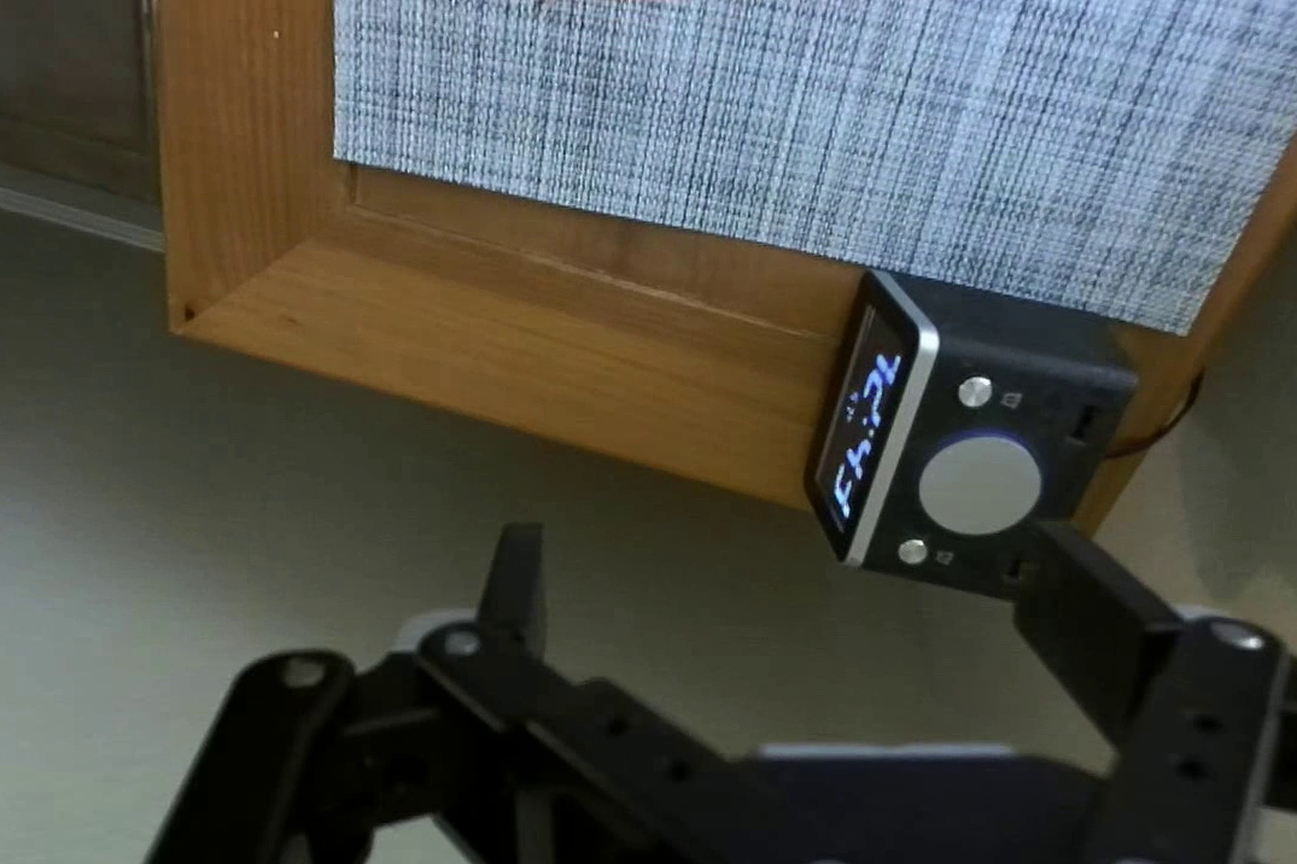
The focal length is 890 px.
Operator: What's the grasp width for the alarm clock? No need to be exact.
Robot: 96 mm
Operator: The wooden tabletop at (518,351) or the alarm clock: which one is nearer the camera?
Robot: the alarm clock
Operator: If you stretched a string from the placemat at (807,134) straight to the alarm clock at (976,448), how long would it be? No need to be exact.
Robot: 123 mm
